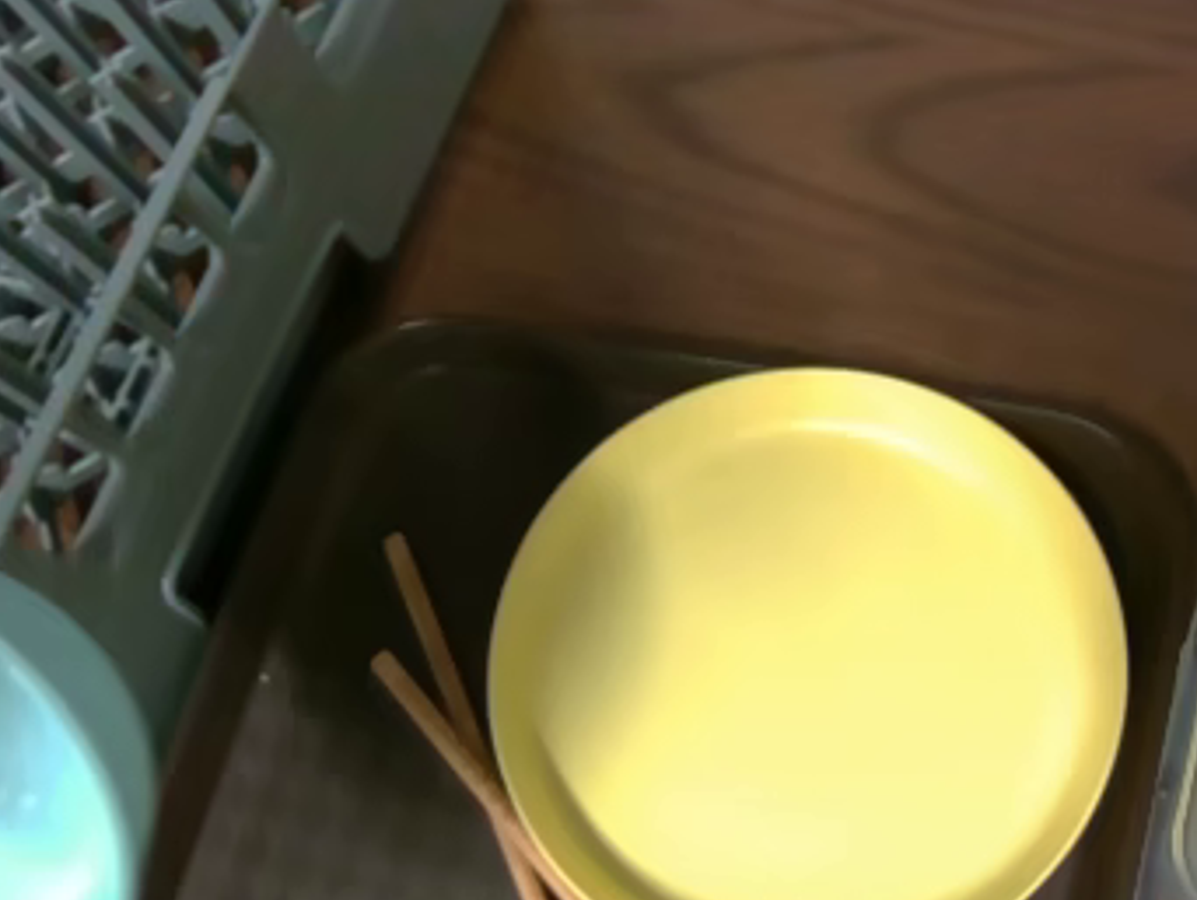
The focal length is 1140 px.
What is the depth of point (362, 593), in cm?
39.9
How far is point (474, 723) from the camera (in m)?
0.370
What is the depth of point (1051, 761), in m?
0.321
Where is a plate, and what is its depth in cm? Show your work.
Location: (813, 649)
Edges: (491, 677), (1125, 677)
Size in pixels = 1125 - 491 = 634 px
Actual size ≈ 18.6 cm
Distance = focal length * actual size / size in pixels = 1140 * 18.6 / 634 = 33.4 cm
